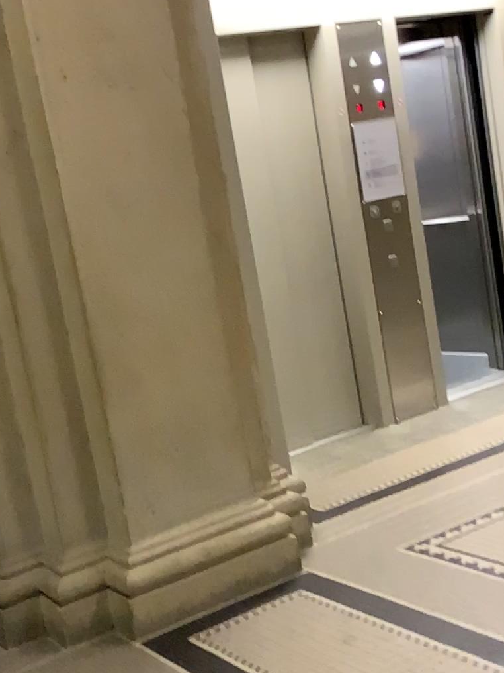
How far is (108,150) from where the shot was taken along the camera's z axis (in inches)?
141

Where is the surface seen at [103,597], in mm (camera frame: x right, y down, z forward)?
(-524, 919, 3682)

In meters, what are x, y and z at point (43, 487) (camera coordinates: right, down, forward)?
(-0.75, 0.55, 3.78)

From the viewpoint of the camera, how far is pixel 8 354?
3668mm

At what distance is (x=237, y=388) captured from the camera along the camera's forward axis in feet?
13.0

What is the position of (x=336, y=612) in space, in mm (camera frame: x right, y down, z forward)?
(280, 911, 3483)

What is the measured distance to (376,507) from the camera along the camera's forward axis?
440 cm

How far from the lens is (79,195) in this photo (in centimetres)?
353

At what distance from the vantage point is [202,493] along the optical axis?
3857 mm

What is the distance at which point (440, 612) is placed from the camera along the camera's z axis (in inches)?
132

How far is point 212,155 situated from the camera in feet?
12.9

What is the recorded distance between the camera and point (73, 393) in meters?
3.69
